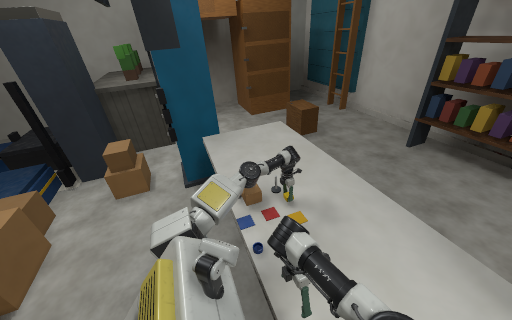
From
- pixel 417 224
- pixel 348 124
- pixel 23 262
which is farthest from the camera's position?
pixel 348 124

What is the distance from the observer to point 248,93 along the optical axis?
15.917 ft

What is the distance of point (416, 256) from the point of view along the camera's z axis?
1.02m

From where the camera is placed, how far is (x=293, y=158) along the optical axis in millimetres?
1120

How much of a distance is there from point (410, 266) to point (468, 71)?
2735mm

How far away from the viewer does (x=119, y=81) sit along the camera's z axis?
3.55 m

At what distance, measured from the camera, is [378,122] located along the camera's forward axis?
13.755 ft

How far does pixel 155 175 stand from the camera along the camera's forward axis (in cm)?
311.2

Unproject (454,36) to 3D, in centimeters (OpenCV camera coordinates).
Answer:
(237.6, -147.8, 257.4)

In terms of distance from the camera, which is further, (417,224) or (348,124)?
(348,124)

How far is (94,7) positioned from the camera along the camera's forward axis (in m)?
4.28

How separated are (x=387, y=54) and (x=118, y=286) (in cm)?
509.6

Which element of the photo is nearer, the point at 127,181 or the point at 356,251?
the point at 356,251

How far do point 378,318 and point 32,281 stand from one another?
2687 mm

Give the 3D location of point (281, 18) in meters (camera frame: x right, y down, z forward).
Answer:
(0.506, -2.808, 4.268)

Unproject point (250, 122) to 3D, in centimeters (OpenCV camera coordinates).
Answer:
(-11.9, -80.9, 463.8)

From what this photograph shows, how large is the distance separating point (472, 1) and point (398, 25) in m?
1.30

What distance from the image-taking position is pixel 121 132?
11.645ft

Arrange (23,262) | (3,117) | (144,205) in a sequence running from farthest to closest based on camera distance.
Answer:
(3,117) > (144,205) > (23,262)

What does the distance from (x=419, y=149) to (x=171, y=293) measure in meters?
3.84

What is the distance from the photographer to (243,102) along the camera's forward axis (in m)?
5.39

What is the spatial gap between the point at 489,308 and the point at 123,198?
3186mm

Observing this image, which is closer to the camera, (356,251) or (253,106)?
(356,251)
